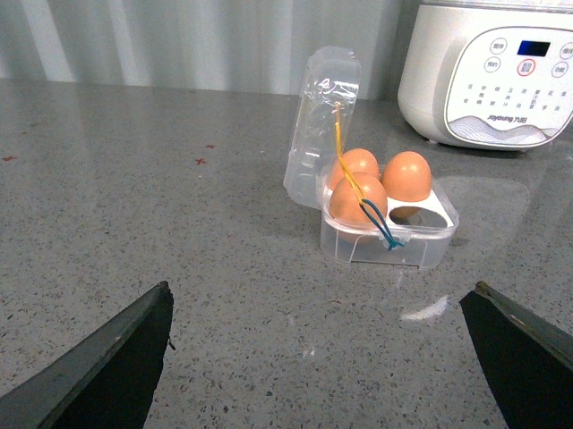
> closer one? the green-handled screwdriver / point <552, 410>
Green-handled screwdriver not visible
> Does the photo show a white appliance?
Yes
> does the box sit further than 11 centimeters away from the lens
Yes
